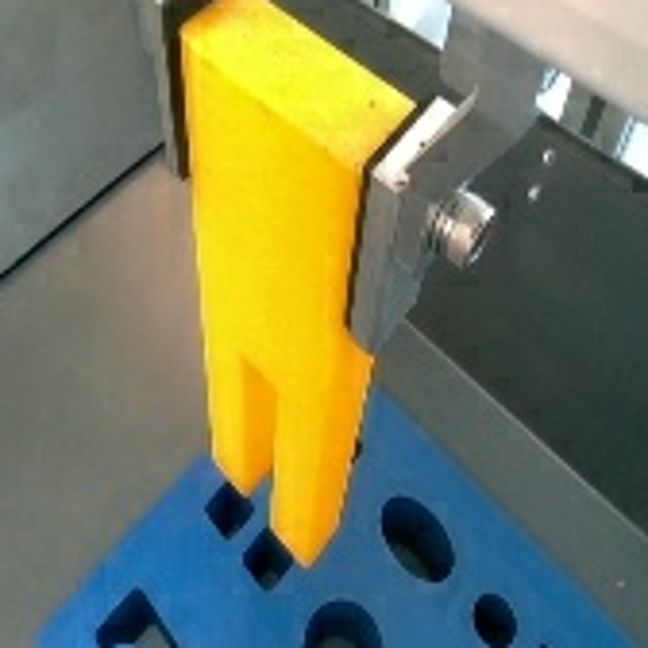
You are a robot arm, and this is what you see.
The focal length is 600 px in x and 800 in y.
the surface at [190, 514] camera distance	342 mm.
camera range to the surface at [287, 511]	208 mm.
the surface at [13, 291] camera depth	477 mm.
depth reading for the surface at [260, 383]	191 mm.
the surface at [295, 48] depth value	126 mm.
the surface at [418, 522] camera range	365 mm.
estimated depth of the surface at [538, 634]	323 mm.
estimated 3D distance, the surface at [260, 383] to the surface at [538, 634]	214 mm.
